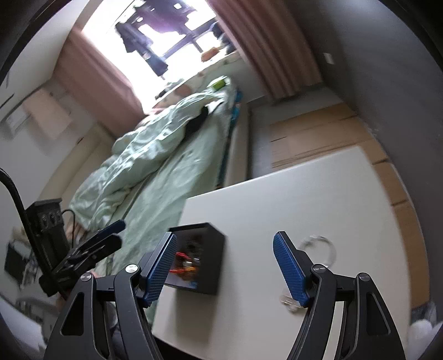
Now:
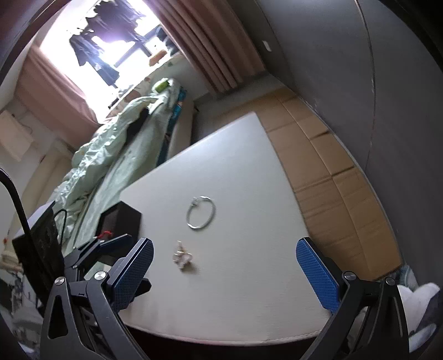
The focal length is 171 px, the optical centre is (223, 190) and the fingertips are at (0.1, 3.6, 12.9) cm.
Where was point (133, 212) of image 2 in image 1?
[218, 236]
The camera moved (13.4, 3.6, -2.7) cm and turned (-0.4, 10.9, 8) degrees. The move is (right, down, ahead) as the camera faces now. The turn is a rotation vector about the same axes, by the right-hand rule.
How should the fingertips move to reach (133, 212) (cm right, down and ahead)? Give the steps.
Same point in image 1: (218, 236)
Lens distortion: too large to triangulate
Depth ~ 31.4 cm
Right of the camera ~ -18.7 cm
Down from the camera ~ 4.5 cm
From the fingertips = (right, down, depth) - fingertips = (-18.7, 4.5, 31.4) - (0.1, 3.6, 12.9) = (-18.8, 0.9, 18.5) cm
Between the fingers? no
